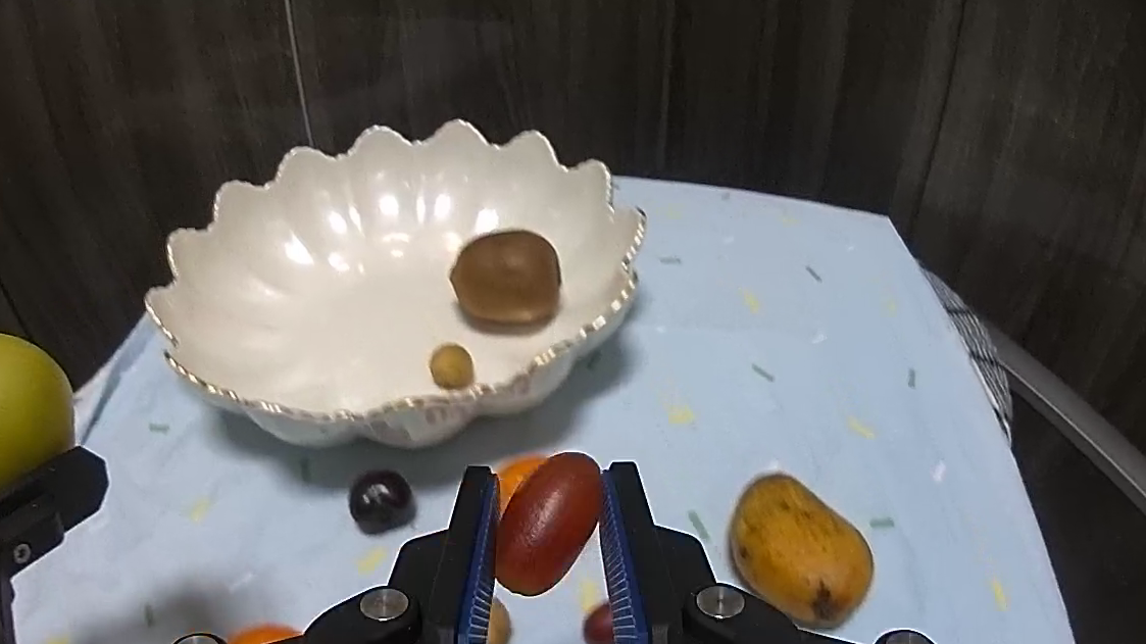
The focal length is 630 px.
Question: To carry the dark plum over to the mango, should the arm head toward the right side of the frame?
Answer: yes

Question: A person stands in front of the camera, facing it. Which of their hands, right or left, is farther from the mango?
Answer: right

